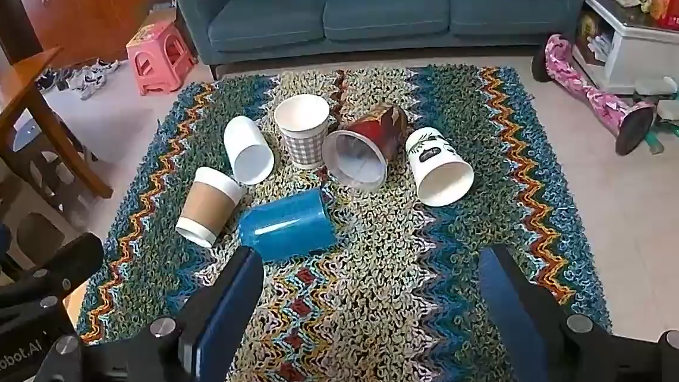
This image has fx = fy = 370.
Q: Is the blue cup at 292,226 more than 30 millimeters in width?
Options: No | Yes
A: Yes
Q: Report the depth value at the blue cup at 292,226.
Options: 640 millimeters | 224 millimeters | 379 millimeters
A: 379 millimeters
